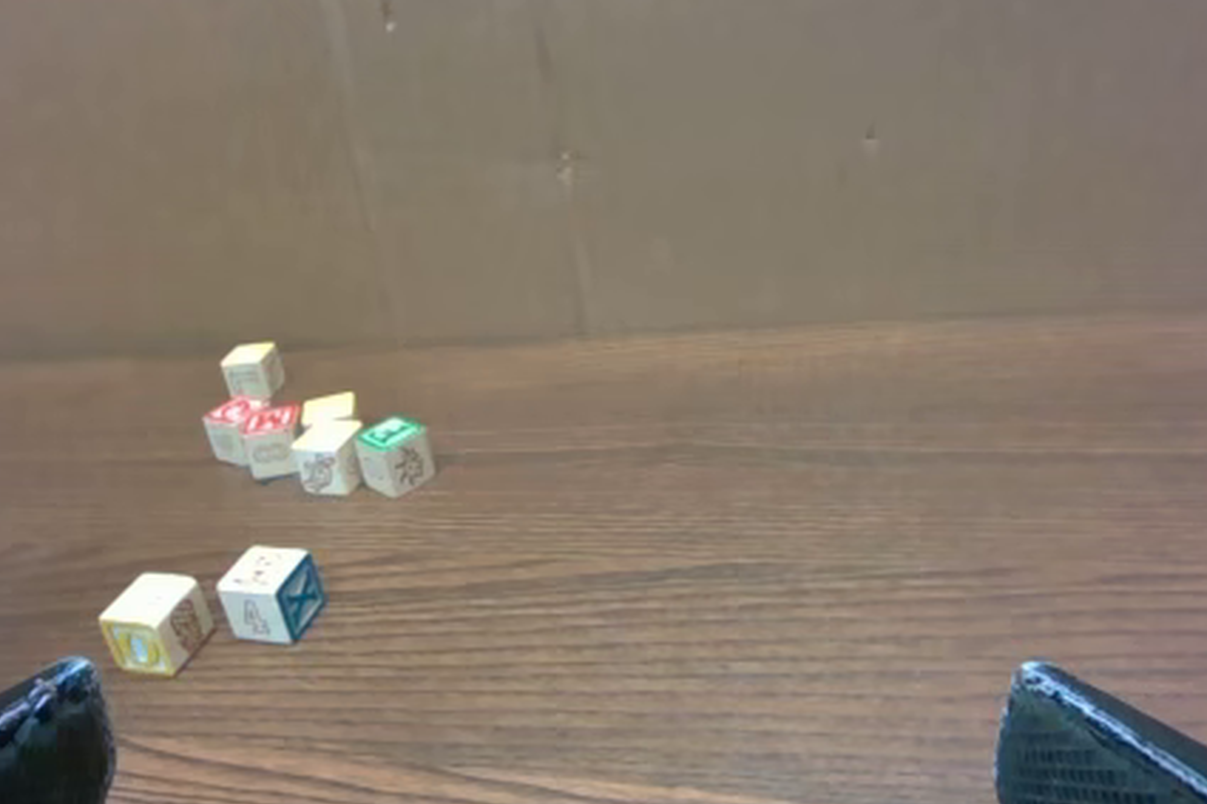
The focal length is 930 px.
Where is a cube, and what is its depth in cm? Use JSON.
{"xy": [396, 444], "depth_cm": 49.0}
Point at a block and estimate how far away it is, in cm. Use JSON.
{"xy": [154, 620], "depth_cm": 38.5}
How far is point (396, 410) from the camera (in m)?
0.597
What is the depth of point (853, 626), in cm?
35.8
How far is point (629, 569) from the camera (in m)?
0.411
